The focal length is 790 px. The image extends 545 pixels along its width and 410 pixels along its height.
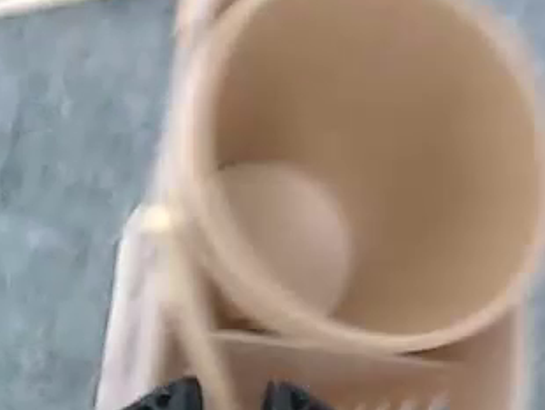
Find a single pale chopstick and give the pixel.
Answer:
(203, 358)

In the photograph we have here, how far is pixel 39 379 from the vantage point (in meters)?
0.277

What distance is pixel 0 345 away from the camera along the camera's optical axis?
0.276 m

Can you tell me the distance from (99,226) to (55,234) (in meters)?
0.016

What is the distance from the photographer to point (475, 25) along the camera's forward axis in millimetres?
170

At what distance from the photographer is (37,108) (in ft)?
0.997

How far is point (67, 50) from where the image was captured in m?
0.315

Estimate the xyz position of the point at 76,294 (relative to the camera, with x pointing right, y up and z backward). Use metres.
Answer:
(-0.072, -0.033, -0.289)

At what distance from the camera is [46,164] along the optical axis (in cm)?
29.9

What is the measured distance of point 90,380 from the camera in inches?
11.09

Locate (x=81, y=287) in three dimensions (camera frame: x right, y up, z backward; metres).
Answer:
(-0.070, -0.030, -0.291)

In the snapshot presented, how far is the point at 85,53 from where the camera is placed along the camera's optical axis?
31.6cm
